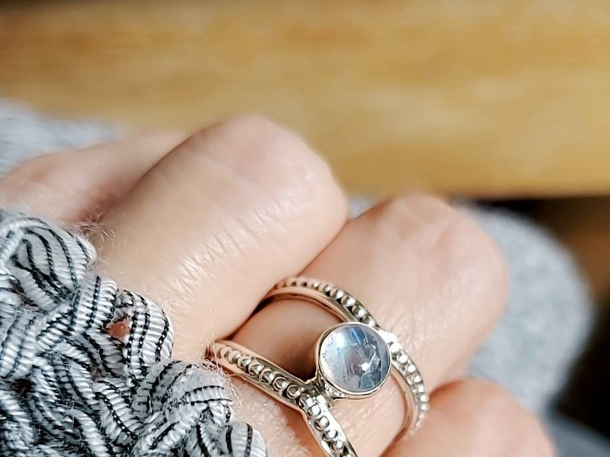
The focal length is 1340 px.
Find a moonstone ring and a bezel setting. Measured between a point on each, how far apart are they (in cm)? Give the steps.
Moonstone ring: pixel (334, 374), depth ≈ 13.1 cm
Bezel setting: pixel (355, 351), depth ≈ 13.2 cm
Offset across the image ≈ 0.3 cm
Depth offset = 13.2 - 13.1 = 0.1 cm
Distance = sqrt(offset across the image^2 + depth offset^2) = sqrt(0.3^2 + 0.1^2) = 0.3 cm
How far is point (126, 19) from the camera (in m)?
0.189
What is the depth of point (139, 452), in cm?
11.7
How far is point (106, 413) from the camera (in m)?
0.119
